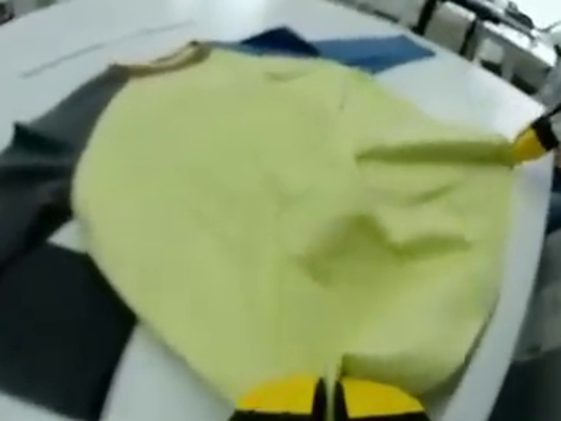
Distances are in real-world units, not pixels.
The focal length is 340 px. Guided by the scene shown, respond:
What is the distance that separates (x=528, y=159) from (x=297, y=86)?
24.7 cm

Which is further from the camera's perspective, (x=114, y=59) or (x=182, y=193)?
(x=114, y=59)

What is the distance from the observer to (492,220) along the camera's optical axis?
0.223 metres

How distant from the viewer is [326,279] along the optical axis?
161 millimetres

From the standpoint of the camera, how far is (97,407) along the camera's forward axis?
11.1cm

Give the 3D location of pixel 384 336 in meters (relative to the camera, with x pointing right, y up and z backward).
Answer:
(0.046, -0.056, -0.137)

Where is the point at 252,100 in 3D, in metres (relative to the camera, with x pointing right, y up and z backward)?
(-0.027, 0.099, -0.291)

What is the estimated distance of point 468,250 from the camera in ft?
0.623

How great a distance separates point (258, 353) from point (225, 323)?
2.0 cm

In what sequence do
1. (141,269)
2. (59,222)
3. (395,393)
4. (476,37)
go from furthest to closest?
(476,37) > (59,222) > (141,269) > (395,393)

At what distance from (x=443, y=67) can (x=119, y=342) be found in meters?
0.600

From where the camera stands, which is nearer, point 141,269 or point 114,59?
point 141,269

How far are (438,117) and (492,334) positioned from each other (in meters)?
0.258

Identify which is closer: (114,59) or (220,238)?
(220,238)

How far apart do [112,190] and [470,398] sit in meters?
0.236

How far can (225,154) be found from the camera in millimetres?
231

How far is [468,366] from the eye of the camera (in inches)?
5.58

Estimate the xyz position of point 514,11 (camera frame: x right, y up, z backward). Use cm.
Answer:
(55.0, 51.3, -57.0)

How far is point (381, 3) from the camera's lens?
376.5cm

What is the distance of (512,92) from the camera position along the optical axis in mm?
517

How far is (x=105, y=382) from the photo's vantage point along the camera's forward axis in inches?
4.73

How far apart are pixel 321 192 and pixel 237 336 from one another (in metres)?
0.105

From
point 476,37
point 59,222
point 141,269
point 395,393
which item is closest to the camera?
point 395,393
